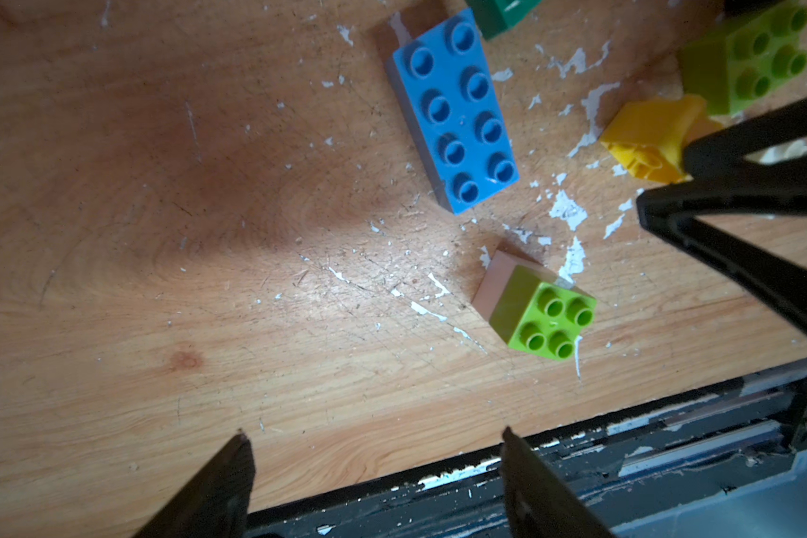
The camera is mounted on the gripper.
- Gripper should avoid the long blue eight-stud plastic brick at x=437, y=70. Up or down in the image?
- down
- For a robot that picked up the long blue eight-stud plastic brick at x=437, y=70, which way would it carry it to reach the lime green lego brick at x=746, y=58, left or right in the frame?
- right
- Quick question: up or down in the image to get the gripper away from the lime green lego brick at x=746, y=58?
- down
